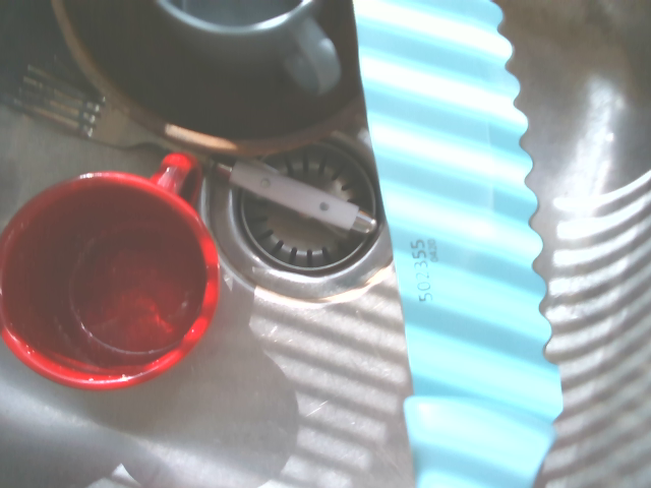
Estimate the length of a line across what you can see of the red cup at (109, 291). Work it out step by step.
Real span ≈ 8.7 cm
Opposite edges: (109, 172), (109, 387)
Apparent span = 387 - 172 = 215 px
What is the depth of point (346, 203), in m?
0.34
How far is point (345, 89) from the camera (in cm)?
30.7
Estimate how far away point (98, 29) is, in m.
0.30
